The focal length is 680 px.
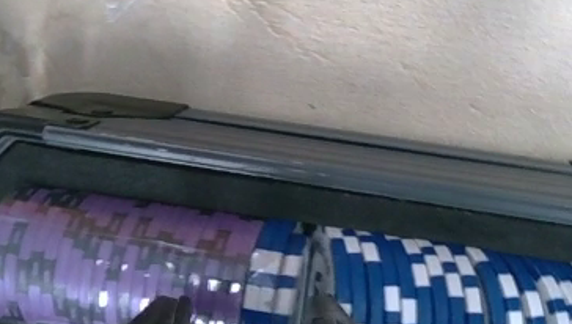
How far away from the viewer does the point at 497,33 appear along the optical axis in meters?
0.194

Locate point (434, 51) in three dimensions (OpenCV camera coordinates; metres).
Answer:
(0.043, -0.032, 0.199)

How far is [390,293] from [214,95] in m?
0.093

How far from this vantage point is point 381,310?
0.149 meters

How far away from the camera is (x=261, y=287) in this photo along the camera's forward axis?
0.153m

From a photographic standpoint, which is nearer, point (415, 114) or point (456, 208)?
point (456, 208)

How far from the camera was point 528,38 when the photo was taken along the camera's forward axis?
0.632 ft

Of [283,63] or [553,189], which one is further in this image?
[283,63]

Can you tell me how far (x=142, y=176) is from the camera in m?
0.169

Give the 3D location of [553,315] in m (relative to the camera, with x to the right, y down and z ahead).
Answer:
(0.059, 0.034, 0.147)

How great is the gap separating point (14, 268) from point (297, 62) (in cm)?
9.9

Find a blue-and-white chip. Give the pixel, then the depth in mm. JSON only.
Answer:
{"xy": [280, 301], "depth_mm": 153}

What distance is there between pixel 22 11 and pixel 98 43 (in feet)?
0.090

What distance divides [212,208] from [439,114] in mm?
77

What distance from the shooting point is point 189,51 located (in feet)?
0.697

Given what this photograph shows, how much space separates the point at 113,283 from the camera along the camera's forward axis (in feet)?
0.522

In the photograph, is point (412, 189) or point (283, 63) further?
point (283, 63)

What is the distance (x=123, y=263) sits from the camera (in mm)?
159
